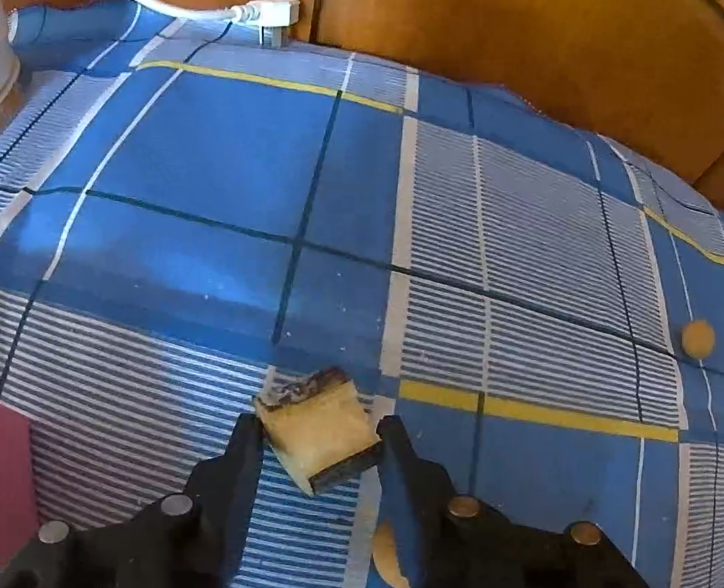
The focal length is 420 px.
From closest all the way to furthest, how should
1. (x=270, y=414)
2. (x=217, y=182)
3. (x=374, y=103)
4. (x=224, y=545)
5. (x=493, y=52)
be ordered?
(x=224, y=545)
(x=270, y=414)
(x=217, y=182)
(x=374, y=103)
(x=493, y=52)

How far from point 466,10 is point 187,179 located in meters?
0.222

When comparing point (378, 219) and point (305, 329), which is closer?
point (305, 329)

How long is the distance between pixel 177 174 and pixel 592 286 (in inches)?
8.12

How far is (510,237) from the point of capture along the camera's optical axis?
0.632ft

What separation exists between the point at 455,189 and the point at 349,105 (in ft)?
0.245

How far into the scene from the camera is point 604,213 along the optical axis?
0.226 metres

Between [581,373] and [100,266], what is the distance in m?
0.204

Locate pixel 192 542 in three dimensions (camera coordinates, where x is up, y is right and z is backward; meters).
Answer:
(-0.045, -0.030, -0.061)

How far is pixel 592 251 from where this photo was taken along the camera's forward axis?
8.09 inches

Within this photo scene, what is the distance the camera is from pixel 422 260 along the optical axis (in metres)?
0.172

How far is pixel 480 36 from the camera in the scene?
249 mm

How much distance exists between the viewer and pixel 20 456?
8.7 centimetres

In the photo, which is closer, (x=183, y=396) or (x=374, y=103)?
(x=183, y=396)

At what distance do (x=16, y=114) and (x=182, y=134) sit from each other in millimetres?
124

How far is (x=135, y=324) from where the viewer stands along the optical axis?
12.7 cm

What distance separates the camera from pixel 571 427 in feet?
0.502

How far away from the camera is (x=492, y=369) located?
0.512 feet

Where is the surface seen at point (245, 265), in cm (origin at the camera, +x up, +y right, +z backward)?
(1.1, -4.3, -14.9)

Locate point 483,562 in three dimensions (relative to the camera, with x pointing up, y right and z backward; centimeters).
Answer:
(-4.5, 2.2, -5.8)

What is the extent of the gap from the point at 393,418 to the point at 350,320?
47 mm

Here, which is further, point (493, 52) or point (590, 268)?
point (493, 52)

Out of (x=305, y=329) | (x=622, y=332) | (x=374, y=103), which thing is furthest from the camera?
(x=374, y=103)
